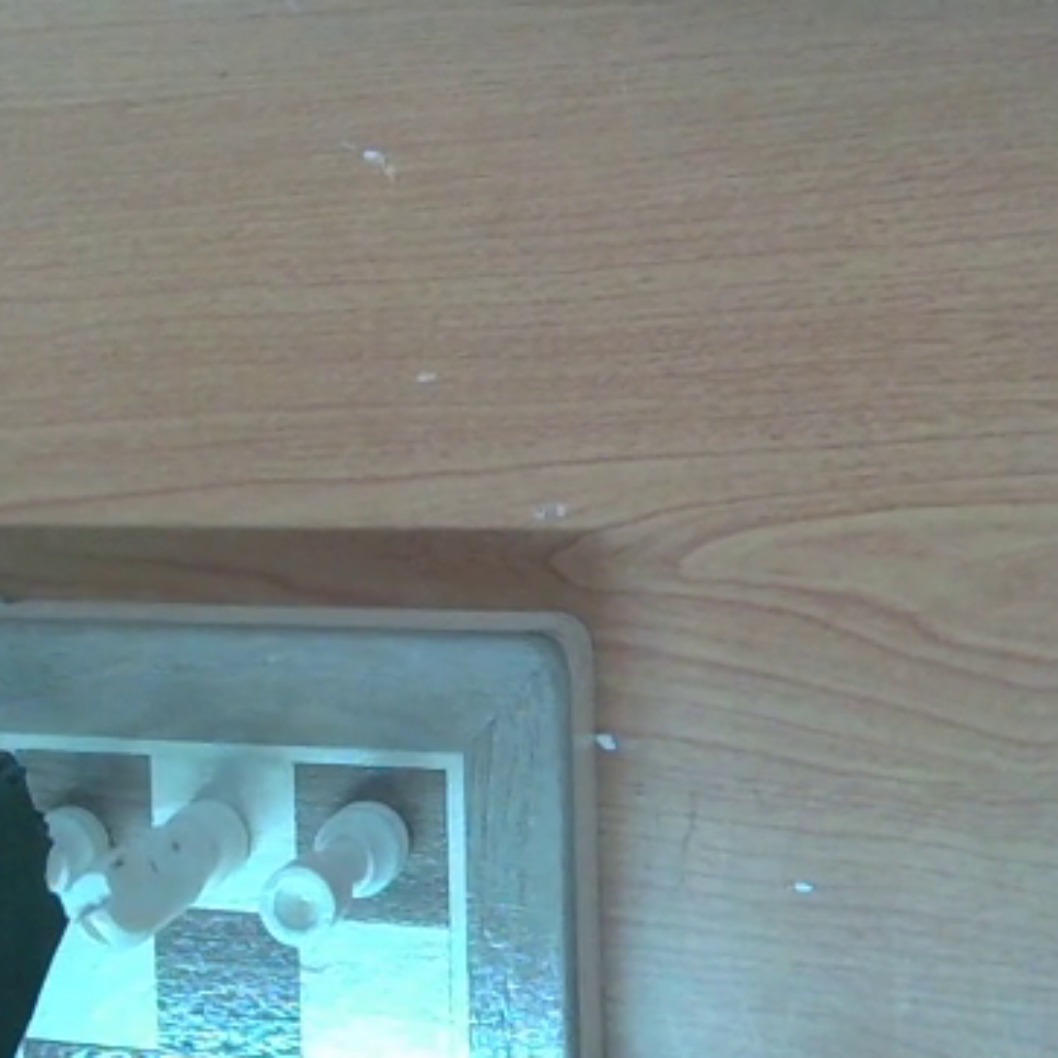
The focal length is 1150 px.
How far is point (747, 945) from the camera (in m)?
0.227
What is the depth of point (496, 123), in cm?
23.3
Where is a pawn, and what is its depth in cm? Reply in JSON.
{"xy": [362, 846], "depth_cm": 20.5}
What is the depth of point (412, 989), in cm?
21.5
